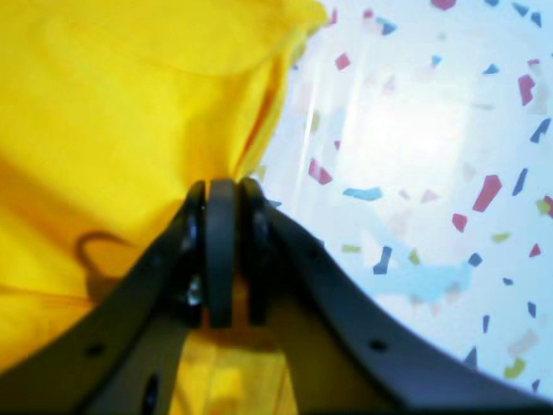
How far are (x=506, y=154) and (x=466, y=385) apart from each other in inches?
7.20

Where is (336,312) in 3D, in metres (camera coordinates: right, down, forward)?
(0.011, 0.019, 0.066)

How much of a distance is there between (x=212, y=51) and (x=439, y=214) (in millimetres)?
138

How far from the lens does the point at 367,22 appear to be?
7.50 inches

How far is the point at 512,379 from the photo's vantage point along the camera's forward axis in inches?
7.62

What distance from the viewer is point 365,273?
0.182 meters

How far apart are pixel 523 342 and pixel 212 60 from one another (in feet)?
0.685

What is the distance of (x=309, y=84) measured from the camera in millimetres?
182

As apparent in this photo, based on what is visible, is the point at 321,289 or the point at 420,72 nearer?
the point at 321,289

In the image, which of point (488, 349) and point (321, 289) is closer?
point (321, 289)

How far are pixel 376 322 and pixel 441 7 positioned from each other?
198mm

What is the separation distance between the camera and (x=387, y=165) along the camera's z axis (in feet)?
0.615

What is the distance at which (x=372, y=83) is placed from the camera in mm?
189

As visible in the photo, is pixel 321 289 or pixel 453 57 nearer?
pixel 321 289

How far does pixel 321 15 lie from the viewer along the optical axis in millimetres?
180

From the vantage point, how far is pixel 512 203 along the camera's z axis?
0.656ft

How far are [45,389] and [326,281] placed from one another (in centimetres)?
5.3

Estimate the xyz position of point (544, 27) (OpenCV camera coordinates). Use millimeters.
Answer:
(146, -99, 211)

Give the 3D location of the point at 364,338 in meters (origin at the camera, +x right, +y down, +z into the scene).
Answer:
(0.014, 0.022, 0.061)

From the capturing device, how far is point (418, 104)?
193mm

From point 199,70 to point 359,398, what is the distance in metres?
0.131
